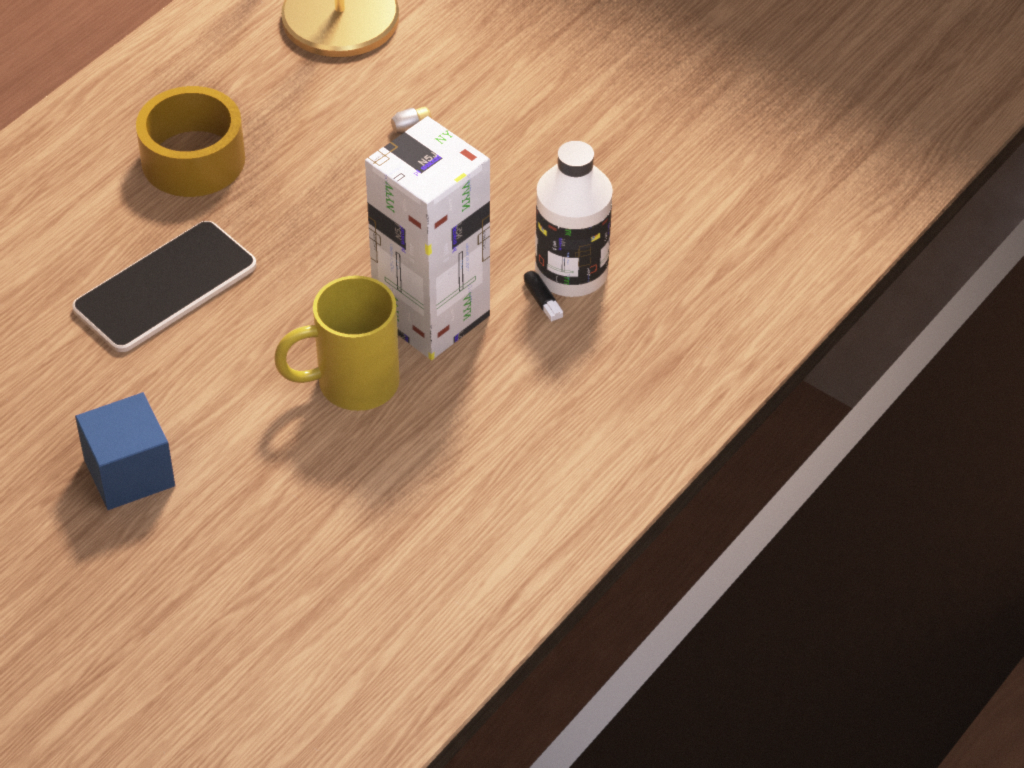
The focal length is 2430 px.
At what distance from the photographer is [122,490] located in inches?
76.59

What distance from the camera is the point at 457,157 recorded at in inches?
76.75

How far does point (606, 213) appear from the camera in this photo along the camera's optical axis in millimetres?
2052

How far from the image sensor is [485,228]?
200.6cm

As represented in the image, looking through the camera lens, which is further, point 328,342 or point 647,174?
point 647,174

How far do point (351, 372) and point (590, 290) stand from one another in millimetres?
244

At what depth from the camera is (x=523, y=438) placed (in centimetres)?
200.7

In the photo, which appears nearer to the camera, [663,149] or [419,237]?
[419,237]

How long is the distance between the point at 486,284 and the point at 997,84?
565 millimetres

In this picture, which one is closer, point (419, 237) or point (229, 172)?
point (419, 237)

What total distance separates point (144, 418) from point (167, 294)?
7.33 inches

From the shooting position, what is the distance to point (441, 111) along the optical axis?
225.9 centimetres

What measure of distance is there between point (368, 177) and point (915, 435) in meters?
0.481

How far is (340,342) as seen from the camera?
77.24 inches

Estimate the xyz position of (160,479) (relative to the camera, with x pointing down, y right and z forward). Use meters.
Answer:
(0.077, -0.283, 1.957)

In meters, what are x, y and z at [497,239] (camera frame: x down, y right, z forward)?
(-0.128, -0.013, 2.153)

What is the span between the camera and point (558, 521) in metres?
1.952
